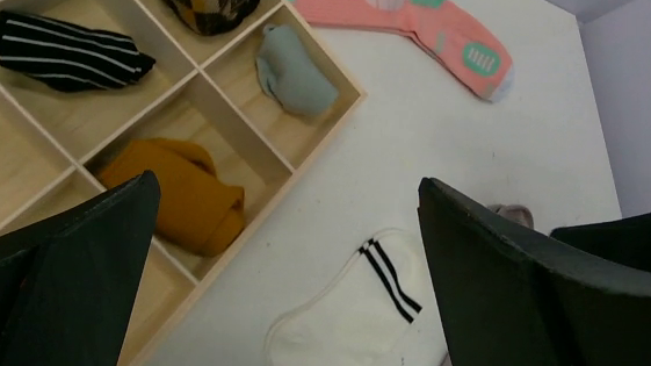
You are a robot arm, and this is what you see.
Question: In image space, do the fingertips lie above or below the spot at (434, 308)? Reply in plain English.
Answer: The fingertips appear above the spot at (434, 308) in the photo.

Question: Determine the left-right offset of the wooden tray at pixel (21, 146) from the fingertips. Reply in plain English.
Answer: I'd say 7 in to the left.

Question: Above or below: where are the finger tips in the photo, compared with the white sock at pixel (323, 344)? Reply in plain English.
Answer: In the photo, the finger tips are above the white sock at pixel (323, 344).

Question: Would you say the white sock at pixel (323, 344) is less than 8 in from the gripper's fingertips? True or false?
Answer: False.

